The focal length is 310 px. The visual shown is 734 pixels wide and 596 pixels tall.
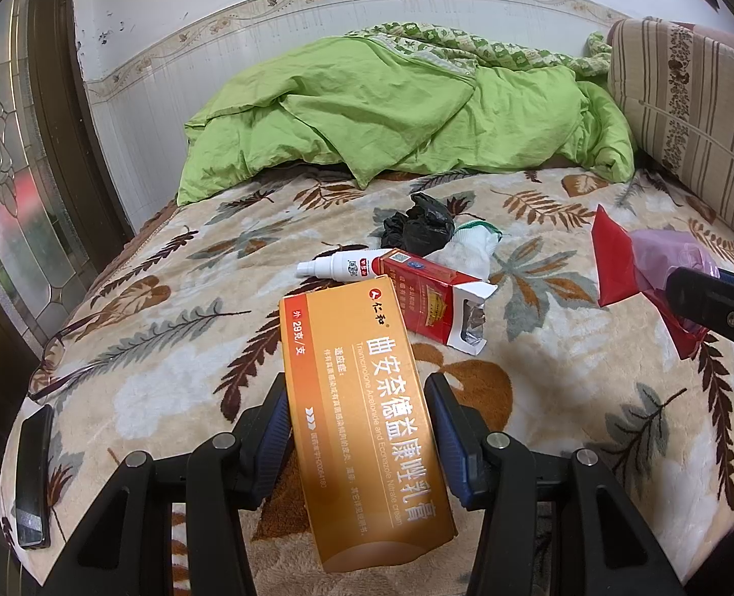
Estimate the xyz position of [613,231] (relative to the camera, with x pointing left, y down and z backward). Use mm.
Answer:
(-120, -32, -114)

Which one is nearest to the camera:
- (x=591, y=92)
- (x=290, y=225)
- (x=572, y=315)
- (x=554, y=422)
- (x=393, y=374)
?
(x=393, y=374)

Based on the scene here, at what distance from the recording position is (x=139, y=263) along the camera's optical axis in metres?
0.448

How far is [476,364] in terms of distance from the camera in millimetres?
206

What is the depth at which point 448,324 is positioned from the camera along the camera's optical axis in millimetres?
218

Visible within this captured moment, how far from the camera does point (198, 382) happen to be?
0.717ft

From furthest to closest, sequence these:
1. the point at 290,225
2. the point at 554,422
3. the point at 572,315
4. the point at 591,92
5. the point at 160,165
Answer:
the point at 160,165, the point at 591,92, the point at 290,225, the point at 572,315, the point at 554,422

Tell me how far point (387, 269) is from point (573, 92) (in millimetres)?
691

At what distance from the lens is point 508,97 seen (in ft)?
1.710

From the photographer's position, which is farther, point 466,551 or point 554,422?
point 554,422

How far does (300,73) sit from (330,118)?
0.121m

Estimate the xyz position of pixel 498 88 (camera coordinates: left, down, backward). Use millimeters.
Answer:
(-292, -464, -531)

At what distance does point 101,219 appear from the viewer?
721 millimetres

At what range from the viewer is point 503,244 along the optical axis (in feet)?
1.077

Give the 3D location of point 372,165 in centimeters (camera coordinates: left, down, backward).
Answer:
(-1.0, -23.3, -51.5)

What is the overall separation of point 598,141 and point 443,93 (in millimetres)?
390

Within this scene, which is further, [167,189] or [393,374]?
[167,189]

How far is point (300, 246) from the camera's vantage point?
376 millimetres

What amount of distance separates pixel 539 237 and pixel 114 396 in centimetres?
48.5

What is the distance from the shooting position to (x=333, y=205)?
0.471 m

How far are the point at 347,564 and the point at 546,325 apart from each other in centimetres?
22.4

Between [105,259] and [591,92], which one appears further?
[105,259]

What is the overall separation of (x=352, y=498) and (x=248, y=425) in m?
0.039
